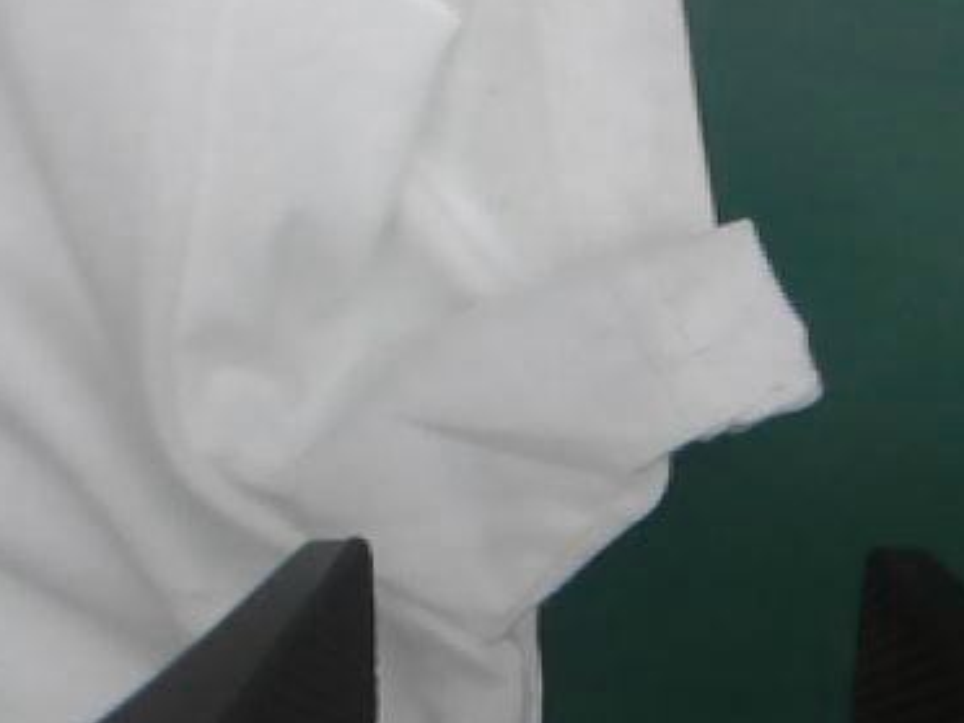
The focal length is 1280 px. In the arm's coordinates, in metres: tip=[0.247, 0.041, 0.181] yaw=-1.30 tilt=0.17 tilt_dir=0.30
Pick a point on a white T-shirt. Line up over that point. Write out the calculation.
White T-shirt: at (247, 193)
Where the gripper would land: (615, 455)
Offset right in the image ≈ -0.055 m
Offset up in the image ≈ 0.033 m
Image right, in the arm's axes = (cos(yaw), sin(yaw)) = (cos(-1.30), sin(-1.30)) = (0.267, -0.964)
Image up, in the arm's axes = (-sin(yaw), cos(yaw)) = (0.964, 0.267)
Move = offset right * image right + offset up * image up = -0.055 * (0.267, -0.964) + 0.033 * (0.964, 0.267) = (0.017, 0.062) m
Goal = tip + move = (0.247, 0.041) + (0.017, 0.062) = (0.264, 0.103) m
Length of the move = sqrt(0.017^2 + 0.062^2) = 0.064 m
Lined up before moving (within 0.02 m)? 0.064 >= 0.02, so no
